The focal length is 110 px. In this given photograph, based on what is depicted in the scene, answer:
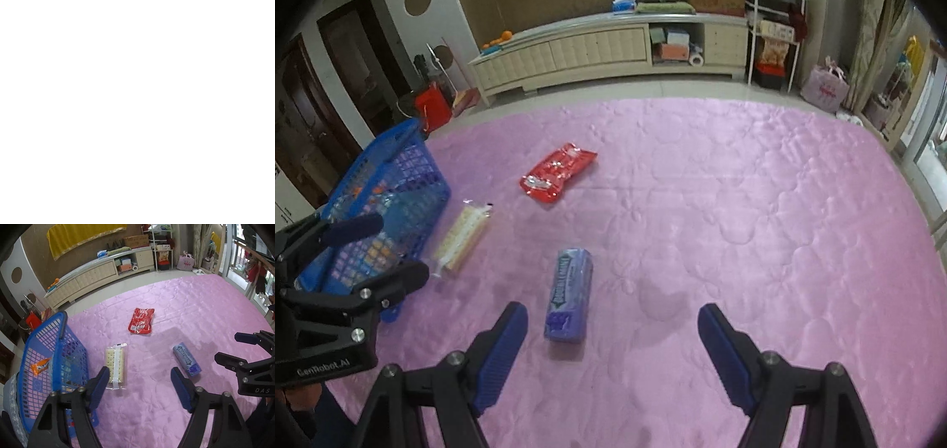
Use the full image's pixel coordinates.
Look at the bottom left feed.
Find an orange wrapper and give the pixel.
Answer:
(40, 366)

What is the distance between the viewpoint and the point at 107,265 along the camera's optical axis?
952 mm

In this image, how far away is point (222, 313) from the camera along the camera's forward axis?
0.719ft

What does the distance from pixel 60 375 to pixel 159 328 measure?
21.2 centimetres

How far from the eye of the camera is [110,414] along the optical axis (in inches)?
6.33

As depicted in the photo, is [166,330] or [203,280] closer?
[166,330]

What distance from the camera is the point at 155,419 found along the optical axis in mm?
150

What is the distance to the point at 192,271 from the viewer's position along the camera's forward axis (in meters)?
1.153

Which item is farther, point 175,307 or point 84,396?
point 175,307

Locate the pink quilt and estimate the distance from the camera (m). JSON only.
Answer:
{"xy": [198, 306], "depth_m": 0.243}

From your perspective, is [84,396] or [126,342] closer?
[84,396]

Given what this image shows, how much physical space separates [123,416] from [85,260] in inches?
63.53

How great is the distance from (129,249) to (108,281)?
490mm

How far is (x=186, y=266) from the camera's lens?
44.11 inches

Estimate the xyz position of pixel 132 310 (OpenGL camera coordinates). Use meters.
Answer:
(-0.020, 0.079, -0.278)

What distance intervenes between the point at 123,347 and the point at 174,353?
0.109 meters

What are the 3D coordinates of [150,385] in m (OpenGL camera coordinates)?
(0.022, -0.086, -0.182)

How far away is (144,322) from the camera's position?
0.250m

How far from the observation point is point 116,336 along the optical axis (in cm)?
24.7
